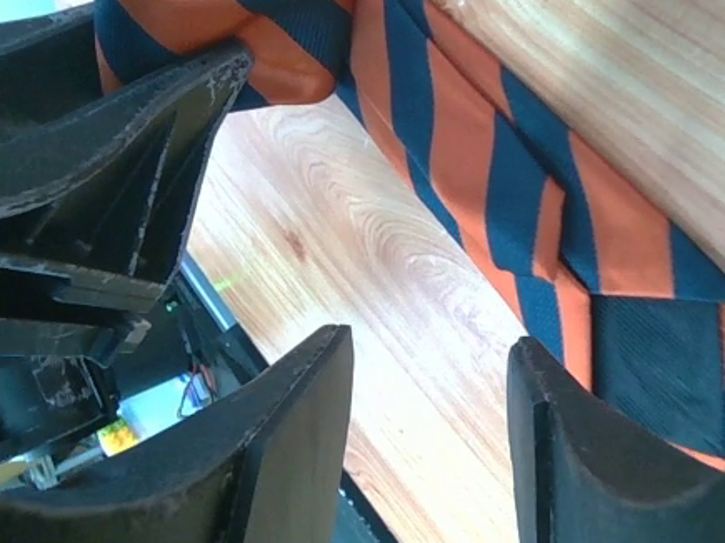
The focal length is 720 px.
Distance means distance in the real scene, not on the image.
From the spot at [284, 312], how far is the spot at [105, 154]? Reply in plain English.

The direct distance between the spot at [284, 312] and the spot at [105, 154] works out to 8.7 inches.

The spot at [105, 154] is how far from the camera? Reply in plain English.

The distance from the camera to the spot at [105, 154] is 7.1 inches.

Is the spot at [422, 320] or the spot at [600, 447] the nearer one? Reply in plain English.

Comparing how far the spot at [422, 320] and the spot at [600, 447] are from the camera, the nearer is the spot at [600, 447].

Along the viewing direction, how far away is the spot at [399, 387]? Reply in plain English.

The distance from the camera to the spot at [399, 387] is 12.3 inches.

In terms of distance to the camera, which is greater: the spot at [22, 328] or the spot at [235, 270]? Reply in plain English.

Of the spot at [22, 328] and the spot at [235, 270], the more remote from the camera is the spot at [235, 270].

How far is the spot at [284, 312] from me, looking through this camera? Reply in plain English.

From where the picture was taken, the spot at [284, 312] is about 15.6 inches away.

